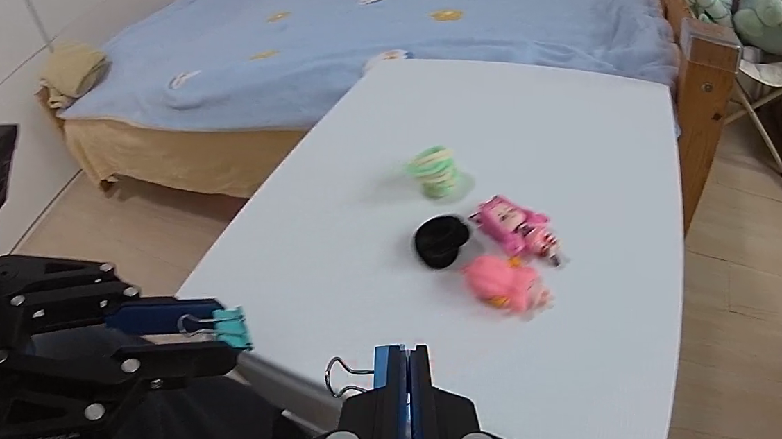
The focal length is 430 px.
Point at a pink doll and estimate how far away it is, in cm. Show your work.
Pixel: (511, 285)
Opposite edges: (463, 271), (550, 295)
Size in pixels = sqrt((550 - 463)^2 + (295 - 271)^2) = 90 px
Physical size: about 5.3 cm
Depth = focal length * physical size / size in pixels = 430 * 5.3 / 90 = 25.3 cm
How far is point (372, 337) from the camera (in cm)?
25.0
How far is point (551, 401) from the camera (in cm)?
20.2
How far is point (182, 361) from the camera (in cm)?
15.6
